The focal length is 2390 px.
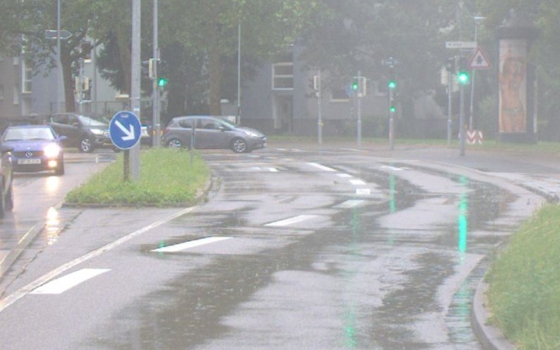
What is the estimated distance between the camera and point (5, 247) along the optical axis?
34.3 m

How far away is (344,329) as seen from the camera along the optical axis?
17.0 meters

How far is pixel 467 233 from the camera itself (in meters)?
78.2

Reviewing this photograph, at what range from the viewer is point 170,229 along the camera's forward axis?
2998 cm

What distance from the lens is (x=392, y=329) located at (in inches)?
667
